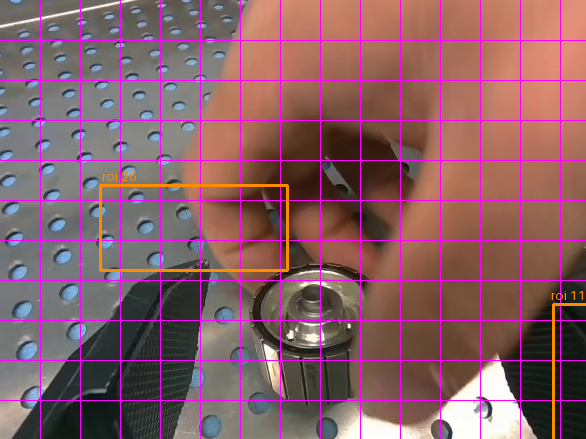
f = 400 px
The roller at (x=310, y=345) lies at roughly 10.5 cm from the camera.
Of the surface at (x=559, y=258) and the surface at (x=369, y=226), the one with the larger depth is the surface at (x=369, y=226).
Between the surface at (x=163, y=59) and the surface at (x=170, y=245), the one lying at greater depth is the surface at (x=163, y=59).
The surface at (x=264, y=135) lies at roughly 9.5 cm from the camera.
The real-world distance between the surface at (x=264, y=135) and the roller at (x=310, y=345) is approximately 5.6 cm.
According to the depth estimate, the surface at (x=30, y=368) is 13.4 cm from the camera.
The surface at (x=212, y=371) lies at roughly 13.3 cm from the camera.
